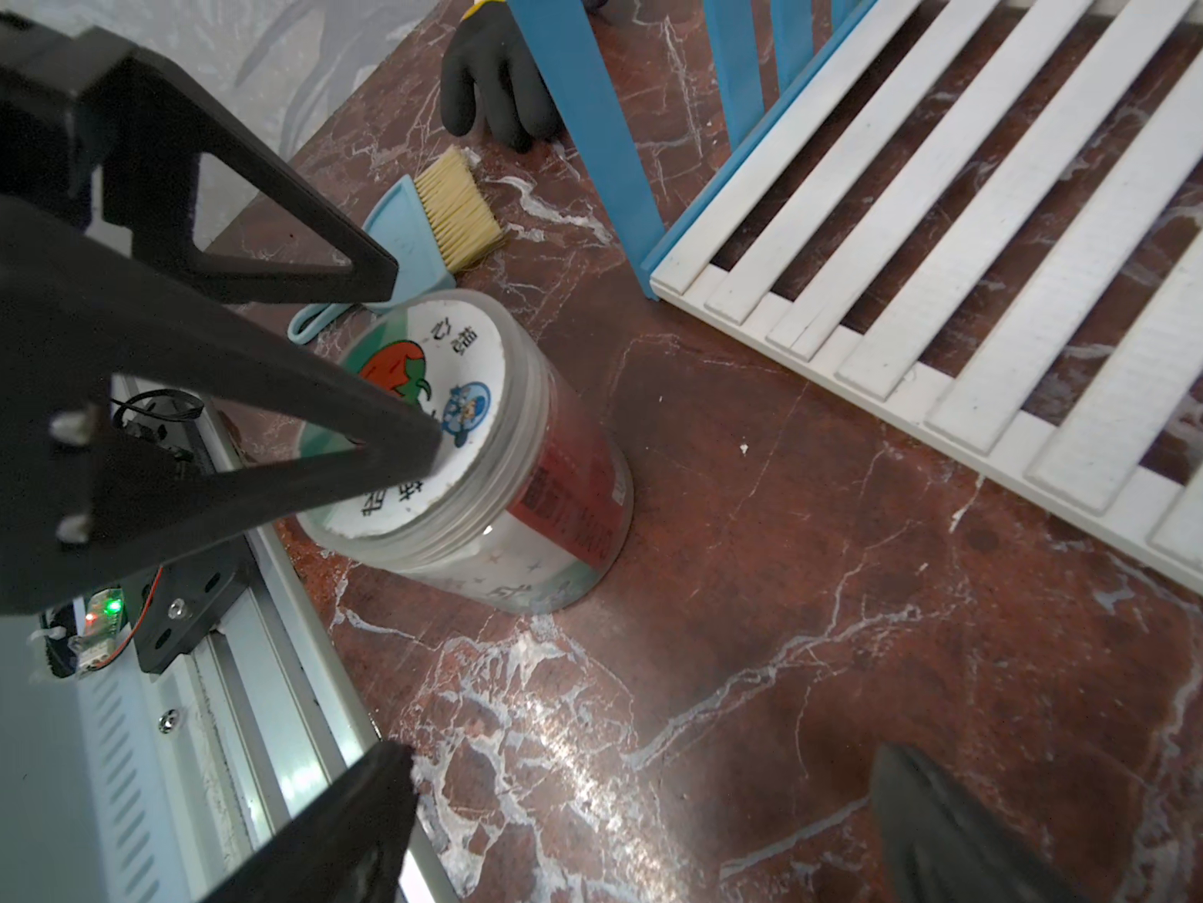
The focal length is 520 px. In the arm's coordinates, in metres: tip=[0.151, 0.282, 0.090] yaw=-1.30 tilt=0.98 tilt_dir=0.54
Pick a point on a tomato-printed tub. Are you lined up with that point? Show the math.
Tomato-printed tub: pixel (507, 528)
Spot straight below the gripper: (741, 756)
Gap right in the picture ≈ -0.049 m
Gap up in the picture ≈ 0.054 m
Picture right, in the arm's axes = (cos(yaw), sin(yaw)) = (cos(-1.30), sin(-1.30)) = (0.267, -0.964)
Picture up, in the arm's axes = (-sin(yaw), cos(yaw)) = (0.964, 0.267)
Move = gap right × picture right + gap up × picture up = -0.049 × (0.267, -0.964) + 0.054 × (0.964, 0.267) = (0.039, 0.062) m
New position = tip + move = (0.151, 0.282) + (0.039, 0.062) = (0.190, 0.344) m
Distance to move = √(0.039² + 0.062²) = 0.073 m
Lined up (within 0.02 m)? 0.073 ≥ 0.02, so no
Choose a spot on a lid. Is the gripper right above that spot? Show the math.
Lid: pixel (430, 352)
Spot straight below the gripper: (741, 756)
Gap right in the picture ≈ -0.068 m
Gap up in the picture ≈ 0.102 m
Picture right, in the arm's axes = (cos(yaw), sin(yaw)) = (cos(-1.30), sin(-1.30)) = (0.267, -0.964)
Picture up, in the arm's axes = (-sin(yaw), cos(yaw)) = (0.964, 0.267)
Move = gap right × picture right + gap up × picture up = -0.068 × (0.267, -0.964) + 0.102 × (0.964, 0.267) = (0.080, 0.093) m
New position = tip + move = (0.151, 0.282) + (0.080, 0.093) = (0.231, 0.375) m
Distance to move = √(0.080² + 0.093²) = 0.123 m
Lined up (within 0.02 m)? 0.123 ≥ 0.02, so no
